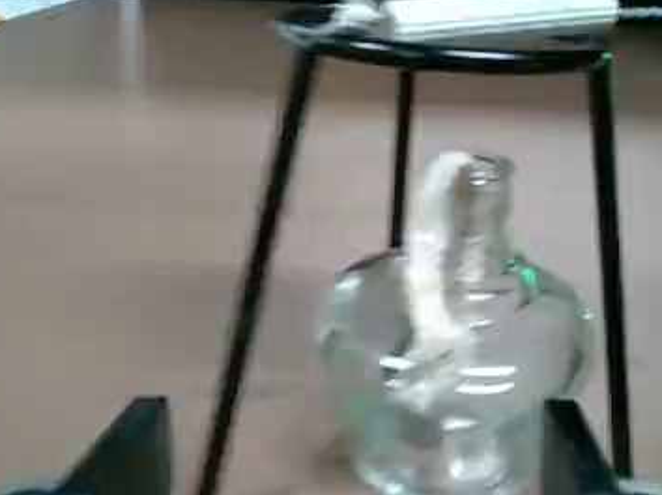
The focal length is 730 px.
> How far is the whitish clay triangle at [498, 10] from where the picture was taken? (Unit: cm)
14.6 centimetres
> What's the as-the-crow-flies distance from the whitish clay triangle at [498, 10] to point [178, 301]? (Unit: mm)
200 millimetres
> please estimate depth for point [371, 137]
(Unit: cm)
53.9 centimetres
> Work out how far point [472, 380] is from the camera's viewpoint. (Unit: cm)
18.2 centimetres
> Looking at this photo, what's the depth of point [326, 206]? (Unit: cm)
40.8 centimetres
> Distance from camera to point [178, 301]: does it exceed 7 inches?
yes
